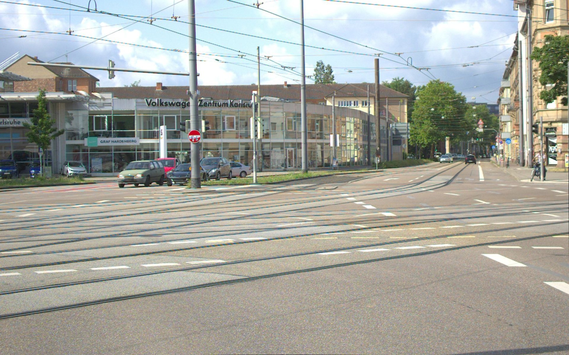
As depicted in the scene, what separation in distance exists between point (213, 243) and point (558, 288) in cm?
765

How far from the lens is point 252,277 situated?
12893 mm

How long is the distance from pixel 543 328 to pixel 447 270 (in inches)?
166

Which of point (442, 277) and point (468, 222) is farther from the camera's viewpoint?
point (468, 222)

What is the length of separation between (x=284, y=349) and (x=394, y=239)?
10.3 meters

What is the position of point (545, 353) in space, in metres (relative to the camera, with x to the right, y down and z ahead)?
(2.15, 1.46, 8.32)

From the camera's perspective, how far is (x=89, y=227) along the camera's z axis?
22.9 metres

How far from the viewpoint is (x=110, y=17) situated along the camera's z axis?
90.6ft

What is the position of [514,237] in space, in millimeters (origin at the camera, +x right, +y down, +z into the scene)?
(4230, 1151, 18564)

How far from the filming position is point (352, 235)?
19462 mm

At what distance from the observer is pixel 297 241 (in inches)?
717

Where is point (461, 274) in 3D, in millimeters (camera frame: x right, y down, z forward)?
(2339, 1303, 13268)

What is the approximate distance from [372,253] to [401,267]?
185 centimetres

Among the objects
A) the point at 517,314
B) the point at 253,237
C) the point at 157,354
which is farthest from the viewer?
the point at 253,237

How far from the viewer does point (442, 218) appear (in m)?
24.3

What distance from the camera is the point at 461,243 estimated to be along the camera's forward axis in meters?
17.5

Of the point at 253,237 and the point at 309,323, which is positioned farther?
the point at 253,237

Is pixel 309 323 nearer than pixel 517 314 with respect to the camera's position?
Yes

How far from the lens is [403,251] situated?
635 inches

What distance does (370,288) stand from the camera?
11.9 m

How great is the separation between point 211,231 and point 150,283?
887 cm

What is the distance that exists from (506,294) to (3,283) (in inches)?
237

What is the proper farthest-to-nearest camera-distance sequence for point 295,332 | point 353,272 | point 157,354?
point 353,272 > point 295,332 > point 157,354
